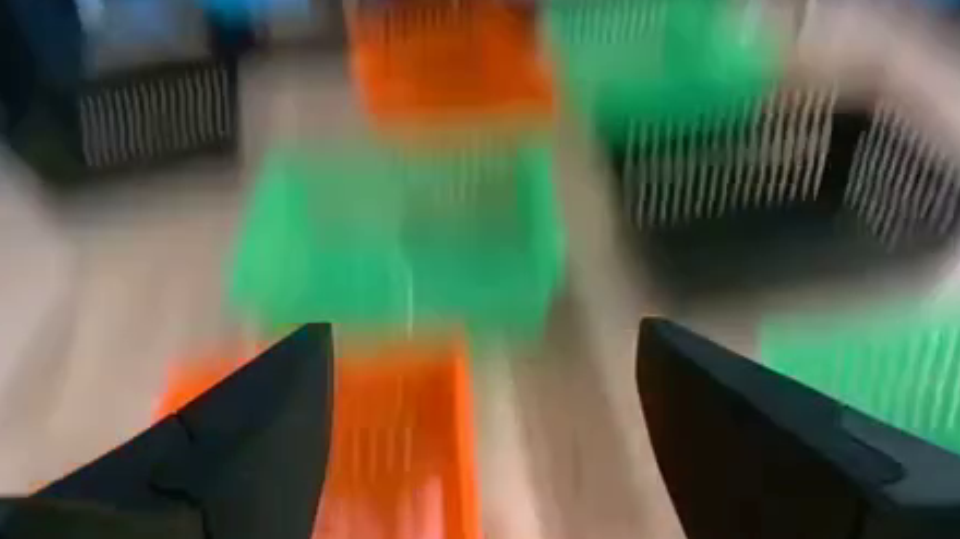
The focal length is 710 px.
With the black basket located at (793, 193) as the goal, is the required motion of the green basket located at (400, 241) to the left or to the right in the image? Right.
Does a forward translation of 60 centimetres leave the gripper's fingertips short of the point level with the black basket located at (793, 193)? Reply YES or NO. NO.
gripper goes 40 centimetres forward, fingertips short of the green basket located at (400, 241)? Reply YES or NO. NO.
